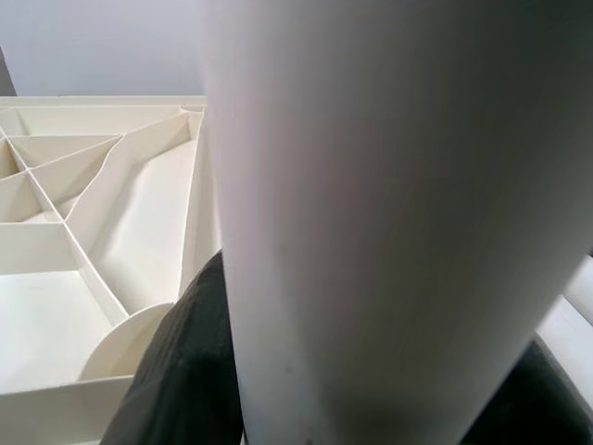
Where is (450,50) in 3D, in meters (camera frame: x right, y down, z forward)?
(0.017, -0.018, 0.041)

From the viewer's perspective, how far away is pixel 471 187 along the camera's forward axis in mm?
47

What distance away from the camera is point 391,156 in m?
0.047

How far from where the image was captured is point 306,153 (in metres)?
0.049

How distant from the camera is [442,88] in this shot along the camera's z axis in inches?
1.70

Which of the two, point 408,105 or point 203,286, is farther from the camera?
point 203,286

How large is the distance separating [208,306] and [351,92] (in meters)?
0.042

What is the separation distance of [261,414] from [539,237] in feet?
0.163

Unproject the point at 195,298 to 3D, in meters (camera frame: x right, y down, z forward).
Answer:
(-0.018, 0.015, 0.066)

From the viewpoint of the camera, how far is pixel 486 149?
45 mm

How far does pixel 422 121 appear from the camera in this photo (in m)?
0.045

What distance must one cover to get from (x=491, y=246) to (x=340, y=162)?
0.023 m

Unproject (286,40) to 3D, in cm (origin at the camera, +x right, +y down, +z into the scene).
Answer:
(-0.1, -2.1, 4.5)

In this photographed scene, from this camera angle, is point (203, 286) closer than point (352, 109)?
No

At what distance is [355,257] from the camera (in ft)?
0.171

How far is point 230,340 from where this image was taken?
0.060 m

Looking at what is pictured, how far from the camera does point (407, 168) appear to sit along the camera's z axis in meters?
0.047

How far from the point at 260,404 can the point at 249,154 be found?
40 millimetres

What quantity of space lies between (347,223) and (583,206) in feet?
0.106
